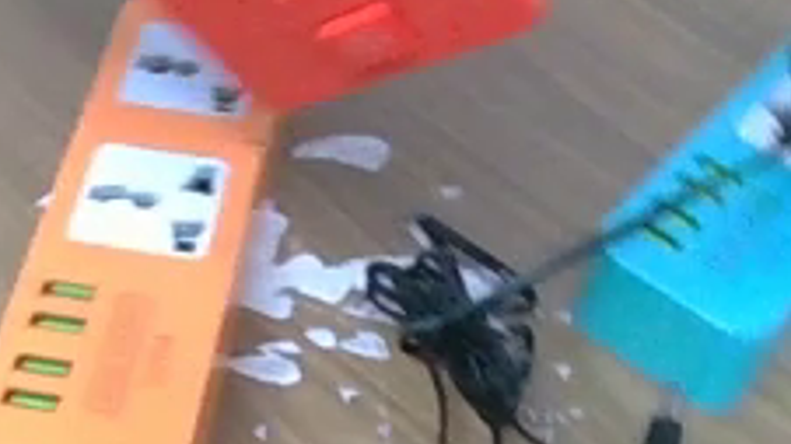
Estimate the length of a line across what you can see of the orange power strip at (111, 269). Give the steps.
Actual span ≈ 4.9 cm
Endpoints: (30, 252), (232, 295)
Span in pixels = √((232 − 30)² + (295 − 252)²) = 207 px
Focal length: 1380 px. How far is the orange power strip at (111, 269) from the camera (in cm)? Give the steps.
Depth = focal length × actual span ÷ span in pixels = 1380 × 4.9 ÷ 207 = 32.7 cm
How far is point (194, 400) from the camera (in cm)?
29.9
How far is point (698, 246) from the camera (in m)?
0.338
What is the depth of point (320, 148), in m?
0.398
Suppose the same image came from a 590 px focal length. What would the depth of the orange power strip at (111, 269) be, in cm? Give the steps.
Depth = focal length × actual span ÷ span in pixels = 590 × 4.9 ÷ 207 = 14.0 cm
